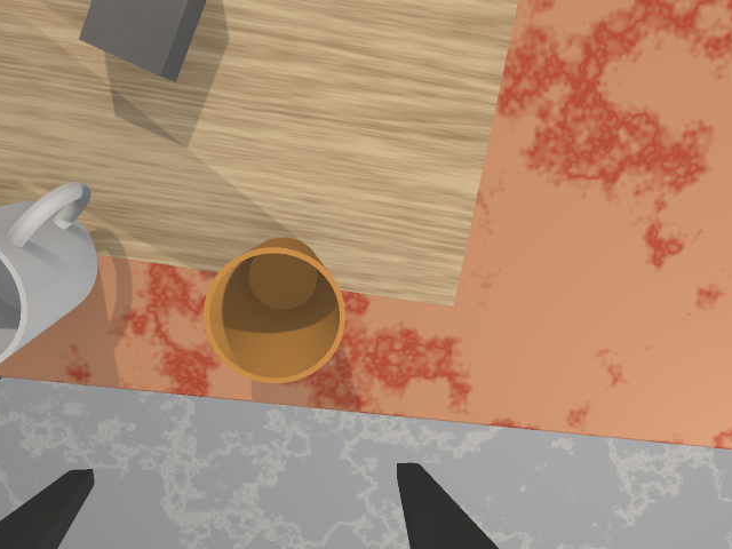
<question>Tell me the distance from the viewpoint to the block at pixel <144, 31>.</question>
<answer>The camera is 12.8 in from the block at pixel <144, 31>.</answer>
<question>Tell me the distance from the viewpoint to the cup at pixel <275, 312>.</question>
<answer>The camera is 15.7 in from the cup at pixel <275, 312>.</answer>
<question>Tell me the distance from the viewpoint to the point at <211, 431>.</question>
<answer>The camera is 55.1 in from the point at <211, 431>.</answer>
